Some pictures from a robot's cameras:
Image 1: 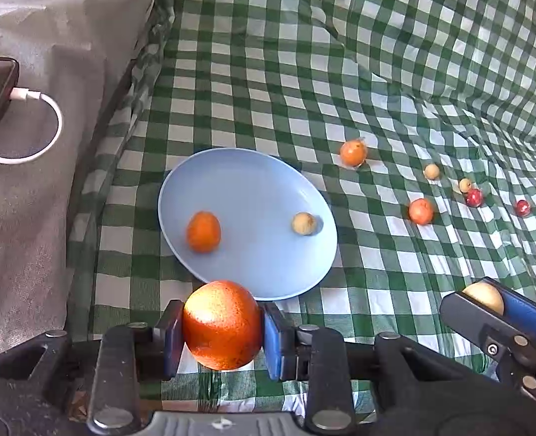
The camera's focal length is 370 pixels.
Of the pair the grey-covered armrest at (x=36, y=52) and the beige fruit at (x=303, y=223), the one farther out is the beige fruit.
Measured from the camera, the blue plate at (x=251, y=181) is 43.3 cm away.
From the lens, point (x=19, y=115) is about 20.7 cm away.
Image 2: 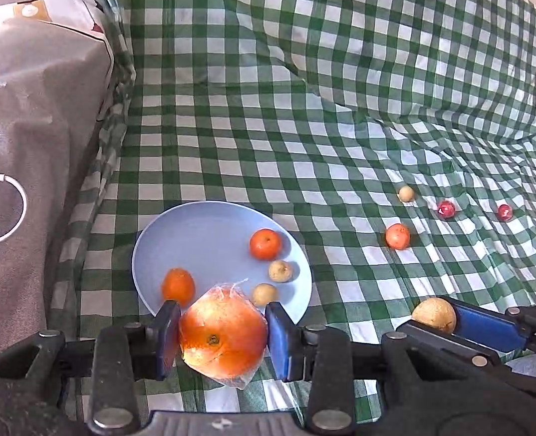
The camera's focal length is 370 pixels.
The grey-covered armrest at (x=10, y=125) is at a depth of 27.5 cm.
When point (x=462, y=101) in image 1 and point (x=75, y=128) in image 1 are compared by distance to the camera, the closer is point (x=75, y=128) in image 1.
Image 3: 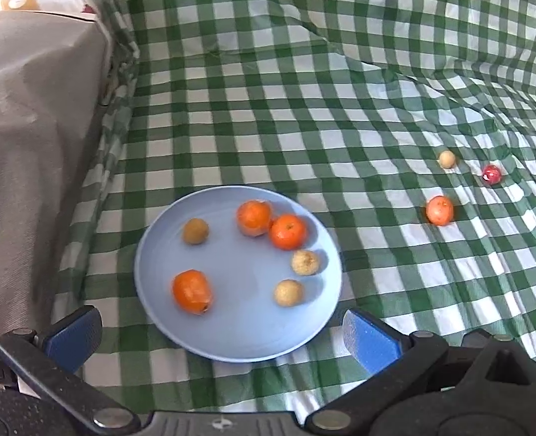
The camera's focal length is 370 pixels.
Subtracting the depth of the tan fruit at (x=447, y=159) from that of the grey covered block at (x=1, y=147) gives -24.6 cm.
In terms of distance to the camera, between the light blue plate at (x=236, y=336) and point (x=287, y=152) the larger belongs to point (x=287, y=152).
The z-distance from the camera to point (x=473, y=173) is 50.9 cm.
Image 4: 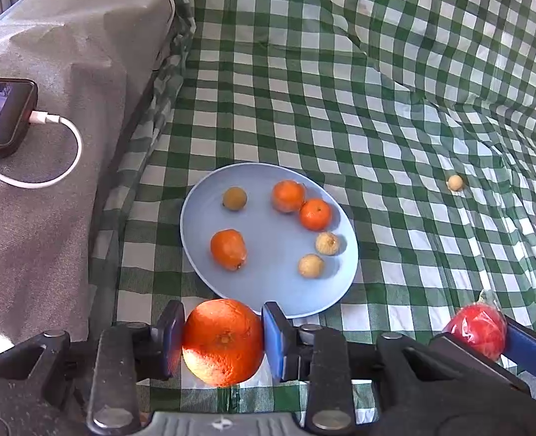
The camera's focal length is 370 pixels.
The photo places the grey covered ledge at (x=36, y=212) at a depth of 21.6 cm.
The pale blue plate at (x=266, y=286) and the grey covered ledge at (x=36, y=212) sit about 22.6 cm from each other.
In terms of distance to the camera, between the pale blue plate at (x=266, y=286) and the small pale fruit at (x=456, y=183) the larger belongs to the small pale fruit.
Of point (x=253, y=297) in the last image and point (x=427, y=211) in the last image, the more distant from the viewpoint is point (x=427, y=211) in the last image.
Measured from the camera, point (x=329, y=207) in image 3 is 43.3 cm away.
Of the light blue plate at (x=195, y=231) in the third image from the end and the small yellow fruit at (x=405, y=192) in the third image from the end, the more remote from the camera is the small yellow fruit.
